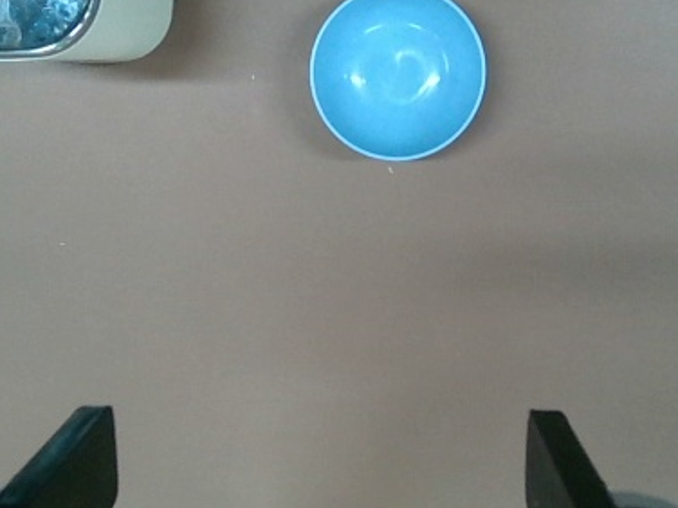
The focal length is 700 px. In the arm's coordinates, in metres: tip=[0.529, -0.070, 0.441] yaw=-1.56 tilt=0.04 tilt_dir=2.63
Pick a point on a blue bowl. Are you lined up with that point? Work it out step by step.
Blue bowl: pixel (397, 58)
Spot straight below the gripper: (364, 194)
Offset right in the picture ≈ 0.029 m
Offset up in the picture ≈ 0.115 m
Picture right, in the arm's axes = (cos(yaw), sin(yaw)) = (cos(-1.56), sin(-1.56)) = (0.011, -1.000)
Picture up, in the arm's axes = (-sin(yaw), cos(yaw)) = (1.000, 0.011)
Move = offset right × picture right + offset up × picture up = 0.029 × (0.011, -1.000) + 0.115 × (1.000, 0.011) = (0.115, -0.028) m
Target = tip + move = (0.529, -0.070) + (0.115, -0.028) = (0.644, -0.098) m
Length of the move = √(0.115² + (-0.028)²) = 0.118 m
Lined up (within 0.02 m)? 0.118 ≥ 0.02, so no
